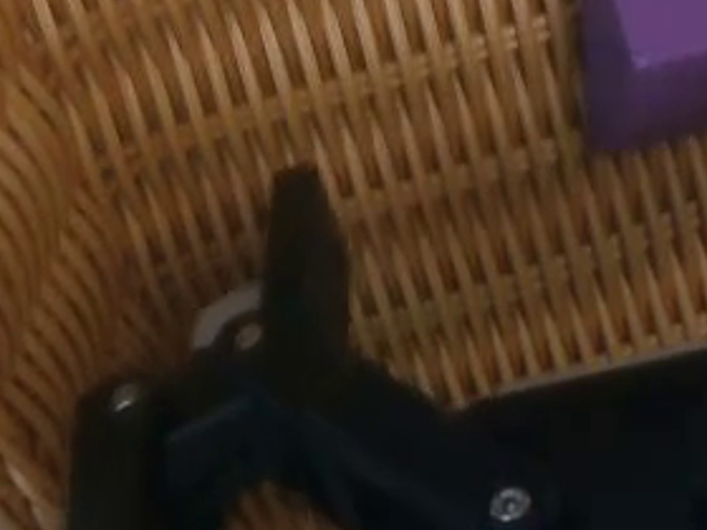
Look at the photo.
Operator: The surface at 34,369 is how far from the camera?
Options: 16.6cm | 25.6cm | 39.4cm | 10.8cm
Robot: 25.6cm
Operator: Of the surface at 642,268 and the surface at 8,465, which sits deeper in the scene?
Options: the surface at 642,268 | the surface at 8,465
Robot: the surface at 642,268
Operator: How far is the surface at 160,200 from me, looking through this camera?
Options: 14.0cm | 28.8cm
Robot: 28.8cm
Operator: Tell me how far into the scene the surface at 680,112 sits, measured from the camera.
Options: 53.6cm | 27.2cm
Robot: 27.2cm
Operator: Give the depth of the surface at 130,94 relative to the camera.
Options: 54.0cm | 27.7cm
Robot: 27.7cm
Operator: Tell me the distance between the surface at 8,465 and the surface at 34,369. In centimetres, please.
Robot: 1.7cm.
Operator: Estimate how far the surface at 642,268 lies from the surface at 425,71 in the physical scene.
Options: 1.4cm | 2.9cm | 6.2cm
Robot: 6.2cm
